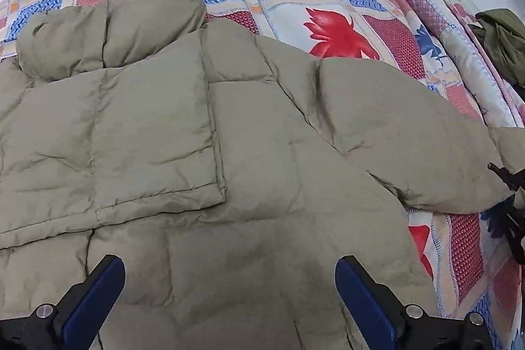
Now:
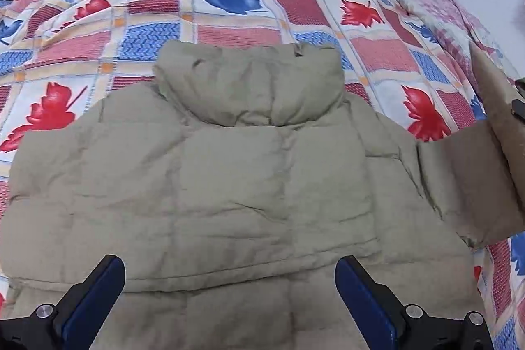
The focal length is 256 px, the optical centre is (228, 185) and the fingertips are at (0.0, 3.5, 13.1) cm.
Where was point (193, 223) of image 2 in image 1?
[9, 180]
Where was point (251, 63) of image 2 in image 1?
[93, 11]
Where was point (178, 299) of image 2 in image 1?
[3, 257]
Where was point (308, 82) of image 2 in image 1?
[147, 13]
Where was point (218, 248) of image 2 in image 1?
[23, 203]
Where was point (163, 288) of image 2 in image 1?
out of view
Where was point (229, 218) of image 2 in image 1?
[34, 170]
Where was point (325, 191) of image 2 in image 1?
[141, 128]
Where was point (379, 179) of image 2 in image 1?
[233, 107]
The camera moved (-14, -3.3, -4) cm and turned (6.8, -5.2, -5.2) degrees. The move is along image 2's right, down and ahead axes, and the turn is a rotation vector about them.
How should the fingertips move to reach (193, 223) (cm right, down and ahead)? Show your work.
In image 1: (9, 180)
Lens distortion: too large to triangulate
Estimated depth ≈ 20.5 cm
Right of the camera = (x - centre x) × depth / focal length = (193 - 228) × 20.5 / 256 = -2.8 cm
Down from the camera = (y - centre y) × depth / focal length = (223 - 185) × 20.5 / 256 = 3.0 cm
Offset = (right, down, depth) - fingertips = (-2.8, 3.0, 20.5) - (0.0, 3.5, 13.1) = (-2.8, -0.5, 7.4) cm
Between the fingers? no
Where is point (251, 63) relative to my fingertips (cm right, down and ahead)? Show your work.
In image 1: (93, 11)
Lens distortion: too large to triangulate
Estimated depth ≈ 27.9 cm
Right of the camera ≈ 2.7 cm
Down from the camera ≈ -14.5 cm
Offset = (right, down, depth) - fingertips = (2.7, -14.5, 27.9) - (0.0, 3.5, 13.1) = (2.7, -18.0, 14.8) cm
Between the fingers? no
